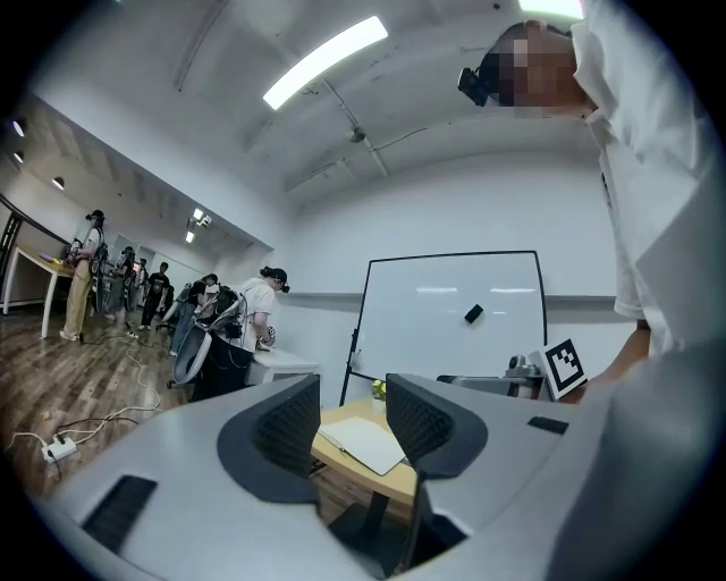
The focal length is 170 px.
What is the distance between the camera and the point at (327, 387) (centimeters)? Approx. 157.4 cm.
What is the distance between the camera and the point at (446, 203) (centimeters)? Approx. 147.9 cm.
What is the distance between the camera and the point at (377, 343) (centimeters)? Approx. 115.4 cm.
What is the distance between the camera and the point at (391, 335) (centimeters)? Approx. 112.2 cm.
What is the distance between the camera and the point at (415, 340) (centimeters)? Approx. 103.2 cm.
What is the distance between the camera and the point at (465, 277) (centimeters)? Approx. 100.8 cm.
